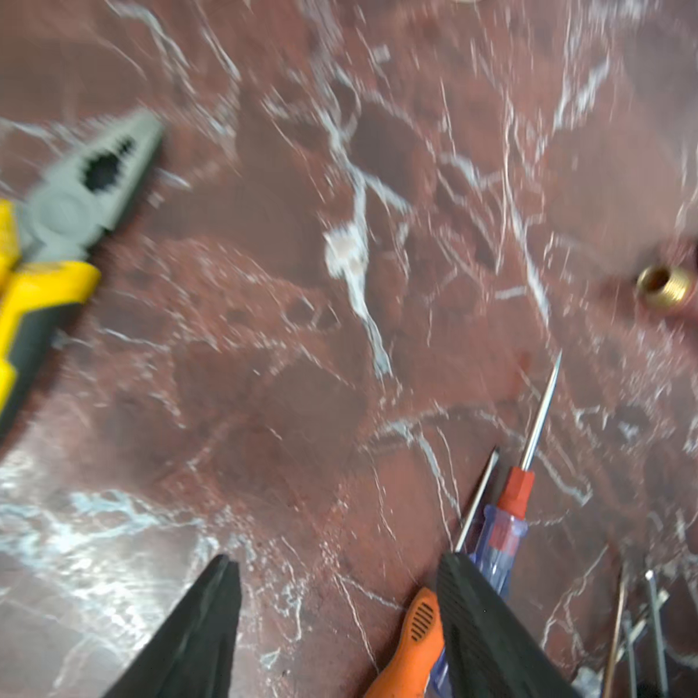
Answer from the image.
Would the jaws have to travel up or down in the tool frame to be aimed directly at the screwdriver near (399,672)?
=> Down
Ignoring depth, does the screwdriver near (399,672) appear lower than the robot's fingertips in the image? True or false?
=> True
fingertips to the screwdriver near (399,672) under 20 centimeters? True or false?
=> True
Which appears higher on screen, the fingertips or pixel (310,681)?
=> The fingertips
